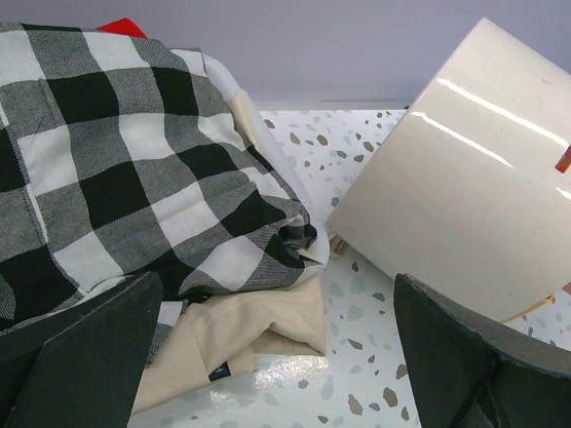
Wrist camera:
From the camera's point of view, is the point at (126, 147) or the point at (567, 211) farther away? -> the point at (126, 147)
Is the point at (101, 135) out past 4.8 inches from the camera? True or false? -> true
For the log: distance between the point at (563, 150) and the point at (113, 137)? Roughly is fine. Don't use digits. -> thirteen inches
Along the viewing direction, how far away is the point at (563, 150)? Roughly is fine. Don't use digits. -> eleven inches
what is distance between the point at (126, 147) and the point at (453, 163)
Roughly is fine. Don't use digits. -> nine inches
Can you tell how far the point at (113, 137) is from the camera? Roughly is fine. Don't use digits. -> twelve inches
